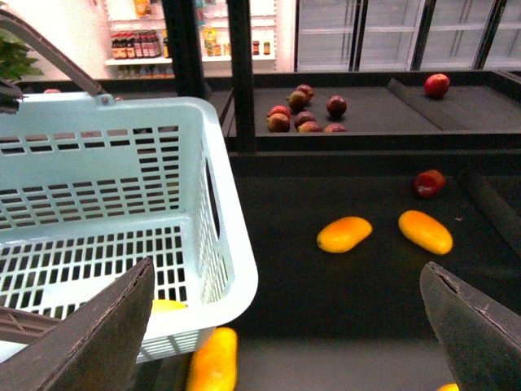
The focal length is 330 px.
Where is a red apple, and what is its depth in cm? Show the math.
Location: (429, 182)
Edges: (414, 190), (442, 176)
Span in the image = sqrt((442 - 414)^2 + (190 - 176)^2) = 31 px
True span: about 7.3 cm
Depth = focal length * true span / span in the image = 330 * 7.3 / 31 = 77.7 cm
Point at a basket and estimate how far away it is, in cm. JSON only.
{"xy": [219, 244], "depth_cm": 29.4}
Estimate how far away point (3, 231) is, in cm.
44.1
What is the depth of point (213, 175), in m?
0.314
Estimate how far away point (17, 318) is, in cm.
18.5
